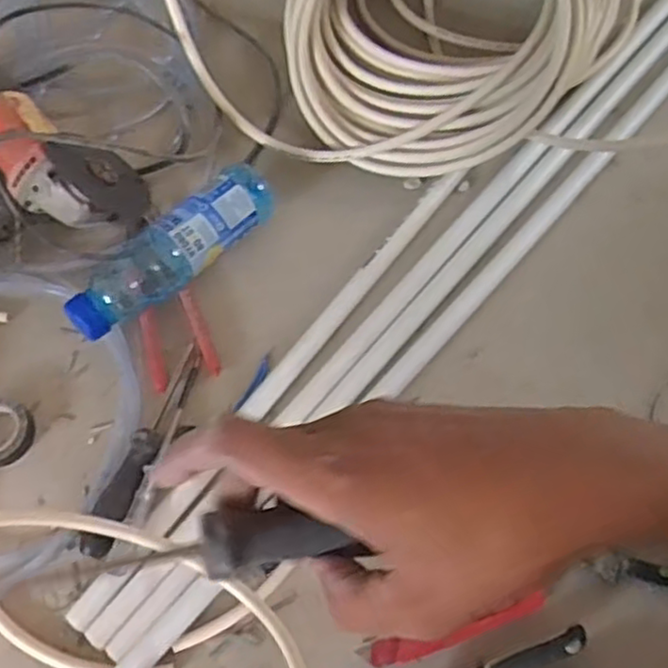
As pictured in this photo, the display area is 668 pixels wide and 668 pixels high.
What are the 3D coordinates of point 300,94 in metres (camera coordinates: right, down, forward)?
(-0.035, -0.245, 0.710)

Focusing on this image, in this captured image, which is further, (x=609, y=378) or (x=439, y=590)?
(x=609, y=378)

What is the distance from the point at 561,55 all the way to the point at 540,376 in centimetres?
29.7

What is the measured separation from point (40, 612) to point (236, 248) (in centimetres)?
34.8

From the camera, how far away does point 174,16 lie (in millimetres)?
708

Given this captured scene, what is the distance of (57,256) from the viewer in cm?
66.3

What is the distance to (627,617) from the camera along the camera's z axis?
1.843 feet

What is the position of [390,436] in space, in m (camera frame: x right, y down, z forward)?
(0.020, 0.036, 0.245)

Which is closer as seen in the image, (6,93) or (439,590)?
(439,590)

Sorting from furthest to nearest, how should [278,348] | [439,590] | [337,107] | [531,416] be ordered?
[337,107]
[278,348]
[531,416]
[439,590]

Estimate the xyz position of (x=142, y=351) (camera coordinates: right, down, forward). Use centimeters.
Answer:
(-17.3, 1.6, 63.7)

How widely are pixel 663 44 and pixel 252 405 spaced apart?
57.9 centimetres

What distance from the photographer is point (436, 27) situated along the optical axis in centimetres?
77.8

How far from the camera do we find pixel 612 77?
72.3cm

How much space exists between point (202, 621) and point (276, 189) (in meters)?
0.396

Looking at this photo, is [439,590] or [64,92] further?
[64,92]

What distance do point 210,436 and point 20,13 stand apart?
0.707 m

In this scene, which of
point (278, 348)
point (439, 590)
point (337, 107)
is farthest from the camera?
point (337, 107)

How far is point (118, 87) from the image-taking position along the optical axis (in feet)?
2.432

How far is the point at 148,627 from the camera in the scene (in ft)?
1.762

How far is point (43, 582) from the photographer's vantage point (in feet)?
1.855

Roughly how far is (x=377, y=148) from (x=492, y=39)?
0.219m

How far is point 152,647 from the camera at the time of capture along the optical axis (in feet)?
1.742
